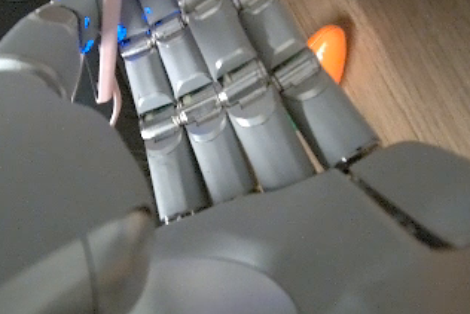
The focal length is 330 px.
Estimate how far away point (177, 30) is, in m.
0.11
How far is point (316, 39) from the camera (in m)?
0.23
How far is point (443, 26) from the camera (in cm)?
17.6
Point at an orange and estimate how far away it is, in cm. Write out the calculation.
Pixel: (329, 51)
Edges: (319, 28), (345, 66)
Size in the image = √((345 − 319)² + (66 − 28)²) = 46 px
Real size ≈ 3.1 cm
Distance from the camera = focal length × real size / size in the image = 330 × 3.1 / 46 = 22.2 cm
